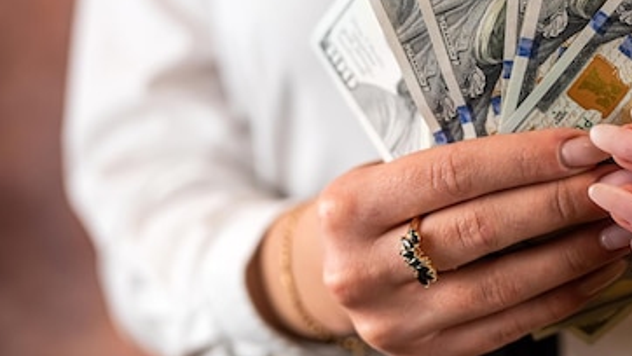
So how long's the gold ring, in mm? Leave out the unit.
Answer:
20
